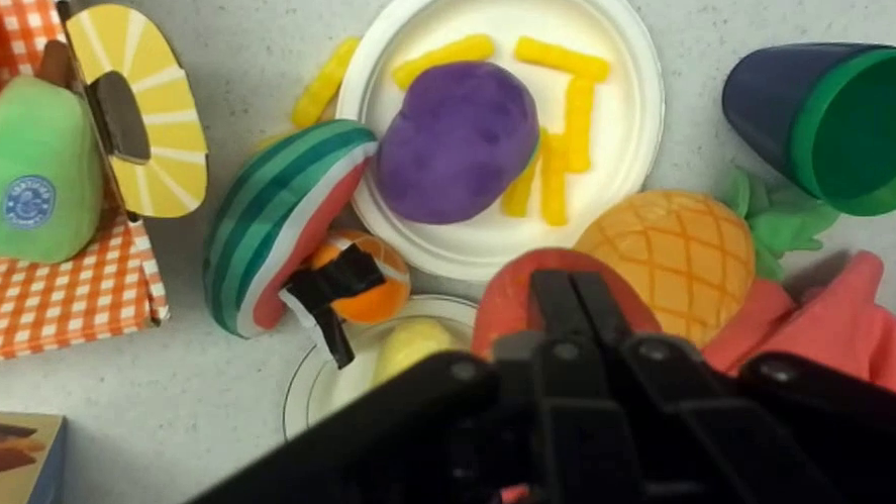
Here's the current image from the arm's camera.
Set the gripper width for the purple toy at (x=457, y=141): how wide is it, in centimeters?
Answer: 6 cm
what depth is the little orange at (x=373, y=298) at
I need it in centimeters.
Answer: 37 cm
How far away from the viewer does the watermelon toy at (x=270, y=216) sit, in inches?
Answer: 13 in
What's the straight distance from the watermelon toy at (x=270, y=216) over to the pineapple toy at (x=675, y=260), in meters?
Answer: 0.19 m
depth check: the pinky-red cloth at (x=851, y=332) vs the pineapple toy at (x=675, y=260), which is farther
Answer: the pinky-red cloth
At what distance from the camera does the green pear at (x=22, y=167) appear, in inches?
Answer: 12 in
